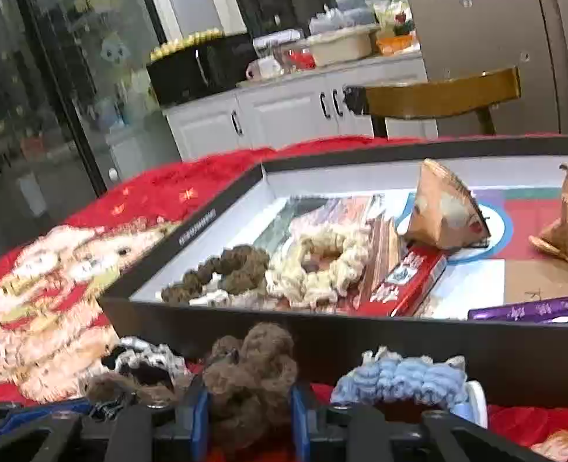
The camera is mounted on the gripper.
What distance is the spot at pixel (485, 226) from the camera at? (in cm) 23.9
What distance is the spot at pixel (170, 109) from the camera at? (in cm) 214.8
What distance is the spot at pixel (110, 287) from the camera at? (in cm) 25.4
